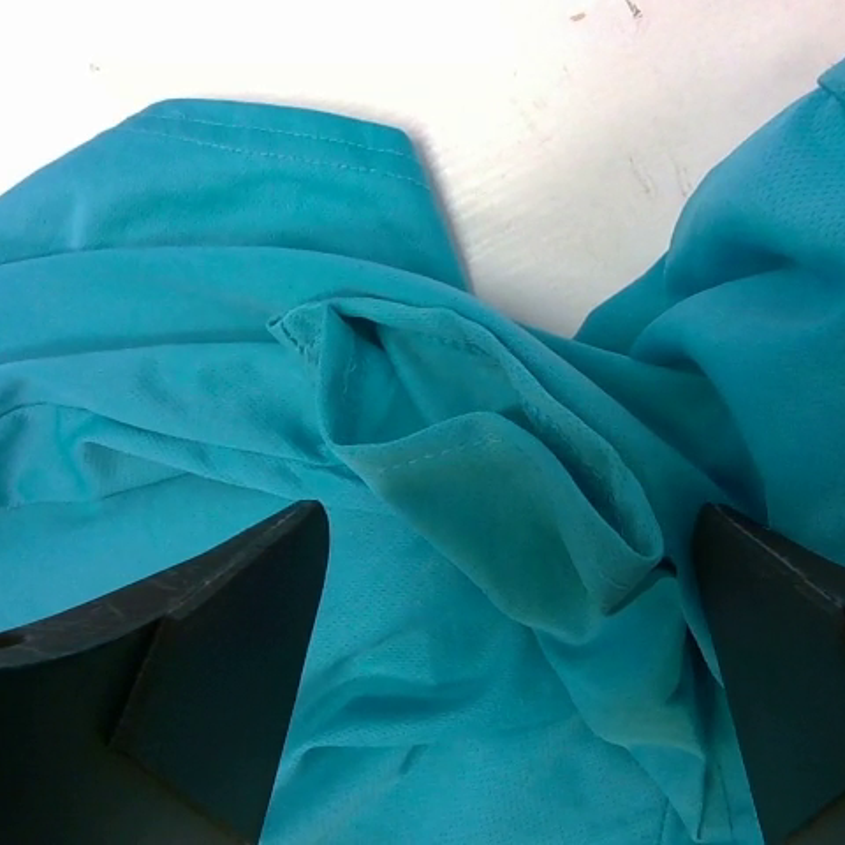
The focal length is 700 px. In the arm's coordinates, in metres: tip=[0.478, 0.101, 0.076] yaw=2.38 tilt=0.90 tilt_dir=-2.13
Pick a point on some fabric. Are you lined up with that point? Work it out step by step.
Fabric: pixel (219, 321)
Spot straight below the gripper: (510, 501)
Offset right in the image: about -0.099 m
Offset up in the image: about 0.048 m
Image right, in the arm's axes = (cos(yaw), sin(yaw)) = (cos(2.38), sin(2.38)) = (-0.724, 0.690)
Image up, in the arm's axes = (-sin(yaw), cos(yaw)) = (-0.690, -0.724)
Move = offset right * image right + offset up * image up = -0.099 * (-0.724, 0.690) + 0.048 * (-0.690, -0.724) = (0.039, -0.103) m
Target = tip + move = (0.478, 0.101) + (0.039, -0.103) = (0.517, -0.002) m
Length of the move = sqrt(0.039^2 + (-0.103)^2) = 0.110 m
Lined up (within 0.02 m)? 0.110 >= 0.02, so no
